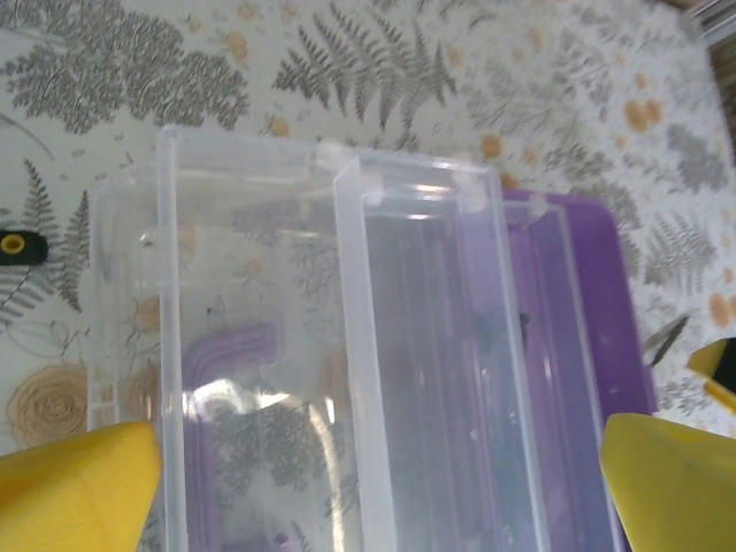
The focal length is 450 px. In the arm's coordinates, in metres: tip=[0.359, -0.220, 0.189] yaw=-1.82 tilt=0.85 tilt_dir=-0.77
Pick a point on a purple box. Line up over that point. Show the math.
Purple box: at (597, 276)
Spot straight below the gripper: (222, 414)
Offset right in the image ≈ 0.248 m
Offset up in the image ≈ 0.092 m
Image right, in the arm's axes = (cos(yaw), sin(yaw)) = (cos(-1.82), sin(-1.82)) = (-0.247, -0.969)
Image up, in the arm's axes = (-sin(yaw), cos(yaw)) = (0.969, -0.247)
Move = offset right × image right + offset up × image up = 0.248 × (-0.247, -0.969) + 0.092 × (0.969, -0.247) = (0.028, -0.263) m
Target = tip + move = (0.359, -0.220) + (0.028, -0.263) = (0.387, -0.483) m
Length of the move = √(0.028² + (-0.263)²) = 0.264 m
Already lined up (within 0.02 m)? 0.264 ≥ 0.02, so no
